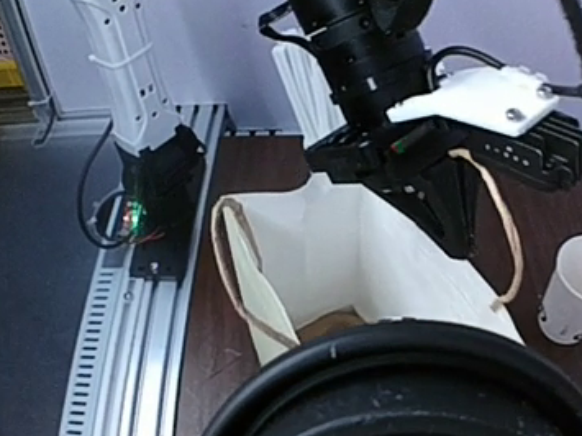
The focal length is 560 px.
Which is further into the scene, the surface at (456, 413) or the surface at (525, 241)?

The surface at (525, 241).

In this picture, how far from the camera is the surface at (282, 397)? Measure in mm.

About 97 mm.

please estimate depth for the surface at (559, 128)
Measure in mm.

About 215 mm.

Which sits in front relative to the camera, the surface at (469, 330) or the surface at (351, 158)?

The surface at (469, 330).

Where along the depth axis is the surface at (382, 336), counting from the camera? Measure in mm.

About 94 mm.

